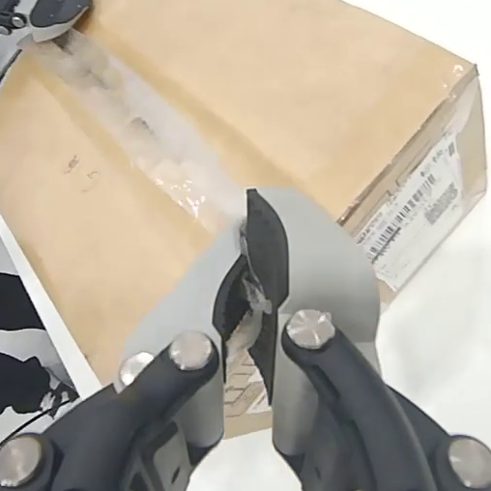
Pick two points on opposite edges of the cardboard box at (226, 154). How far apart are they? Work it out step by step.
True size ≈ 23.8 cm
Edge pixels: (76, 340), (348, 5)
Apparent size = √((348 - 76)² + (340 - 5)²) = 432 px
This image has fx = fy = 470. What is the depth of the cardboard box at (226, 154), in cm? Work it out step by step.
Distance = focal length · true size / apparent size = 470 · 23.8 / 432 = 25.9 cm
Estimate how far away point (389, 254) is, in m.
0.282
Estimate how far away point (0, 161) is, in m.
0.344
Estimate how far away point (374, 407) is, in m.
0.072
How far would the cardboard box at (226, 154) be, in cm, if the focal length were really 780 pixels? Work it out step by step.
Distance = focal length · true size / apparent size = 780 · 23.8 / 432 = 43.0 cm
